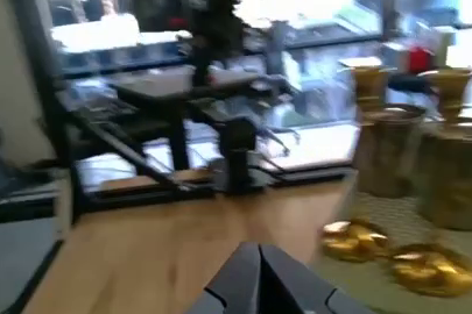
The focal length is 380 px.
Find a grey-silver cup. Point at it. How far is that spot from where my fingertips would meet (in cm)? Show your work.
Where the fingertips would meet: pixel (264, 255), depth ~ 10.9 cm
Grey-silver cup: pixel (389, 121), depth ~ 39.9 cm
Ahead = object depth - fingertip depth = 39.9 - 10.9 = 29.0 cm
Right of the fingertips ~ 16.2 cm
Down from the fingertips ~ -9.2 cm
Straight-line distance = sqrt(ahead**2 + right**2 + down**2) = sqrt(29.0**2 + 16.2**2 + (-9.2)**2) = 34.5 cm
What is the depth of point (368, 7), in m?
3.392
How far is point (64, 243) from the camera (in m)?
0.728
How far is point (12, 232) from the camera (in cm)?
79.8
